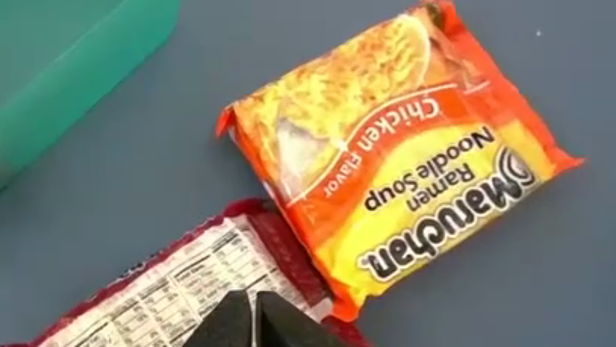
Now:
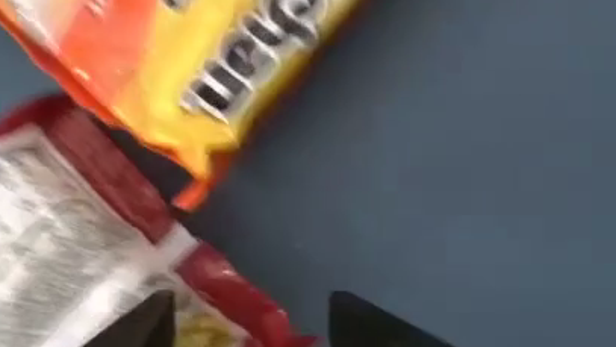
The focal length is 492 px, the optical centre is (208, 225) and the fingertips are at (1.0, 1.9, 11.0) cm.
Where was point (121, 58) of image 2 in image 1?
[332, 224]
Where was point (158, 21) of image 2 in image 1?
[358, 213]
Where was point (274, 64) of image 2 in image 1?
[412, 260]
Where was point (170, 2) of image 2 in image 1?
[368, 206]
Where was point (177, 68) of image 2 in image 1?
[362, 243]
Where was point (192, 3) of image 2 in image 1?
[380, 212]
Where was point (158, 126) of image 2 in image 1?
[341, 270]
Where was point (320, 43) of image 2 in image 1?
[434, 257]
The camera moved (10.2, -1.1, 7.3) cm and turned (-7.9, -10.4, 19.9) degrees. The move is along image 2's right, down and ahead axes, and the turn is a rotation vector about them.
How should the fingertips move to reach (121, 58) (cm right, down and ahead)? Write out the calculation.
Match in image 1: (332, 224)
Lens distortion: small
Without the rotation = (332, 224) rotated by (7.9, 10.4, -19.9) degrees = (413, 92)
Disparity in x = 413 − 121 = 292 px
Pixels from centre = 413 − 208 = 205 px
Depth = (focal length × move right − pixels from centre × move ahead) ÷ disparity = (492 × 10.2 − 205 × 7.3) ÷ 292 = (5018.4 − 1496.5) ÷ 292 = 3521.9 ÷ 292 = 12.1 cm
Right of the camera = (x − centre x) × depth ÷ focal length = (121 − 208) × 12.1 ÷ 492 = -2.1 cm
Down from the camera = (y − centre y) × depth ÷ focal length = (58 − 225) × 12.1 ÷ 492 = -4.1 cm
Offset = (right, down, depth) − fingertips = (-2.1, -4.1, 12.1) − (1.0, 1.9, 11.0) = (-3.1, -6.0, 1.1) cm
Would the fingertips close on that exact spot? no
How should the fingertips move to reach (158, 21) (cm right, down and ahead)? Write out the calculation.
Match in image 1: (358, 213)
Lens distortion: small
Without the rotation = (358, 213) rotated by (7.9, 10.4, -19.9) degrees = (438, 70)
Disparity in x = 438 − 158 = 280 px
Pixels from centre = 438 − 208 = 230 px
Depth = (focal length × move right − pixels from centre × move ahead) ÷ disparity = (492 × 10.2 − 230 × 7.3) ÷ 280 = (5018.4 − 1679) ÷ 280 = 3339.4 ÷ 280 = 11.9 cm
Right of the camera = (x − centre x) × depth ÷ focal length = (158 − 208) × 11.9 ÷ 492 = -1.2 cm
Down from the camera = (y − centre y) × depth ÷ focal length = (21 − 225) × 11.9 ÷ 492 = -4.9 cm
Offset = (right, down, depth) − fingertips = (-1.2, -4.9, 11.9) − (1.0, 1.9, 11.0) = (-2.2, -6.8, 0.9) cm
Would the fingertips close on that exact spot? no
